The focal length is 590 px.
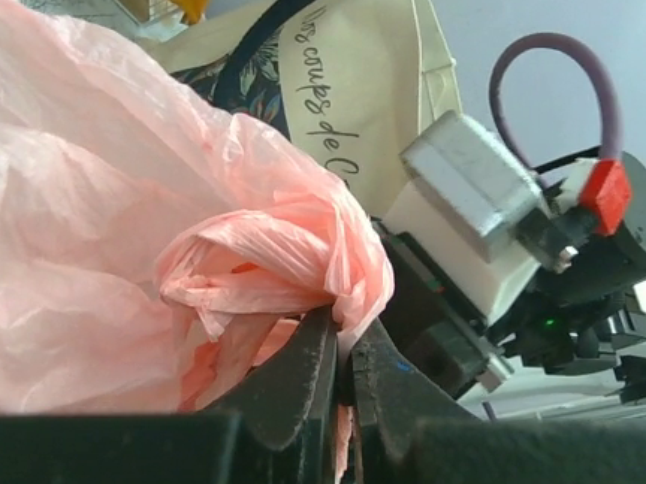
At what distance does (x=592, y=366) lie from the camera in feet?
1.048

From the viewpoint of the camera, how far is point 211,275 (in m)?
0.133

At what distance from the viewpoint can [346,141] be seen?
38.6 cm

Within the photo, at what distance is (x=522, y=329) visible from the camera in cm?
32.7

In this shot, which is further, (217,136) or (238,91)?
(238,91)

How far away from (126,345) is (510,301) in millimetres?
137

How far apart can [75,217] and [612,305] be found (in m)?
0.261

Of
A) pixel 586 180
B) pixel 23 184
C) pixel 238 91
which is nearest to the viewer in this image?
pixel 23 184

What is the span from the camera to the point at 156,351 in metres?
0.139

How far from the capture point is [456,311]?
217 millimetres

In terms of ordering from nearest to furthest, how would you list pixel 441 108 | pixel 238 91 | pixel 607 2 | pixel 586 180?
pixel 586 180, pixel 238 91, pixel 441 108, pixel 607 2

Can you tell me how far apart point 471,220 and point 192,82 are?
0.346 m

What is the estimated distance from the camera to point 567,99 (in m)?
0.685

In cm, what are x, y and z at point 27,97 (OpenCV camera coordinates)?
(-7.1, -3.5, 14.3)

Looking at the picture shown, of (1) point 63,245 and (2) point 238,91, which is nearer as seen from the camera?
(1) point 63,245

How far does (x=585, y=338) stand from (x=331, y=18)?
0.866 feet

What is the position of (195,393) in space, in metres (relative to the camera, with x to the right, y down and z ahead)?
(-0.030, 0.036, 0.140)

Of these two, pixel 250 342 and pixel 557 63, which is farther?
pixel 557 63

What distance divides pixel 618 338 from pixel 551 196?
17.4 centimetres

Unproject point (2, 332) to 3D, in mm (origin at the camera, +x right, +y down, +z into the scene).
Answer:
(-68, 19, 126)

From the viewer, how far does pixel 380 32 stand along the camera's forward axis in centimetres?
38.6

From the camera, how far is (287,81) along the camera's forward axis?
15.78 inches
